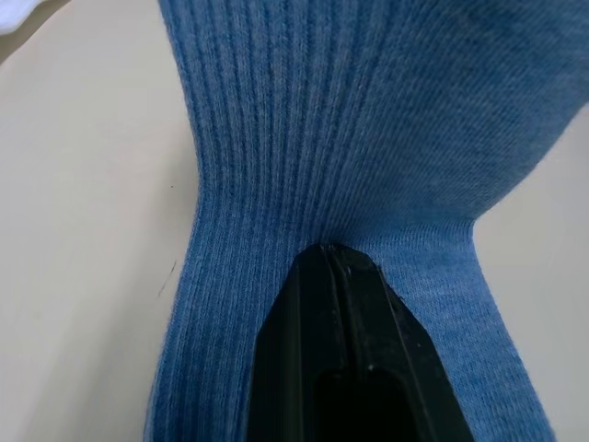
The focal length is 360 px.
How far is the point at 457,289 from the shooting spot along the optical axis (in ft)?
0.323

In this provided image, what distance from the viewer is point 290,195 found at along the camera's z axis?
87mm

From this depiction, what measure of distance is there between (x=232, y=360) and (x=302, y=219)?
0.037 metres

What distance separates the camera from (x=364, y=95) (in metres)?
0.067

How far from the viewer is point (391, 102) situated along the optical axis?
6.7 centimetres

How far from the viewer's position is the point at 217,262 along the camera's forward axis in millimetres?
93

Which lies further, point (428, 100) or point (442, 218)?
point (442, 218)

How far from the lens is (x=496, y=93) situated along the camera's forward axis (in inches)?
2.52

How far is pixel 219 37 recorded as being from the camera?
65 mm

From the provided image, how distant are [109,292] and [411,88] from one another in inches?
3.66

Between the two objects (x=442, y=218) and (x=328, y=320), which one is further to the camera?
(x=442, y=218)

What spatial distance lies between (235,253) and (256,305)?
0.014 metres

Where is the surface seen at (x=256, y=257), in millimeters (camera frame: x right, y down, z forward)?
(-9, 10, 93)

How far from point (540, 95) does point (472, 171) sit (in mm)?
19

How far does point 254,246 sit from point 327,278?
0.094ft

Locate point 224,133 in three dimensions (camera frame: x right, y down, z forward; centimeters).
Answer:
(-1.5, -1.8, 7.7)

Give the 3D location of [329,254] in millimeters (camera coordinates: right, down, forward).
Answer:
(8, 7, 76)

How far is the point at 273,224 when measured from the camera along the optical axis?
93mm

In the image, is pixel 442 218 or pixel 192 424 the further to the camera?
pixel 442 218

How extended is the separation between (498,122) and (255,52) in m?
0.047

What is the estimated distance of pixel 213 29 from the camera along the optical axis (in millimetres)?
64
